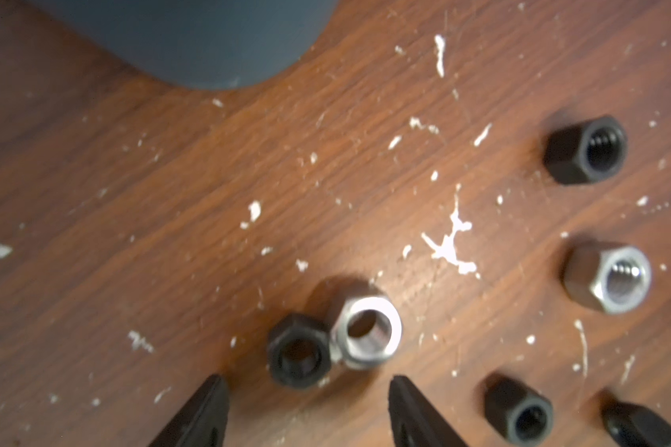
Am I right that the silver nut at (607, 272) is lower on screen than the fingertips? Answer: no
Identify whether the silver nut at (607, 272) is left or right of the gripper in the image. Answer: right
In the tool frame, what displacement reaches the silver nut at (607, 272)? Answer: 121 mm right, 26 mm up, 26 mm forward
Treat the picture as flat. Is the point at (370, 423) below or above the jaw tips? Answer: below
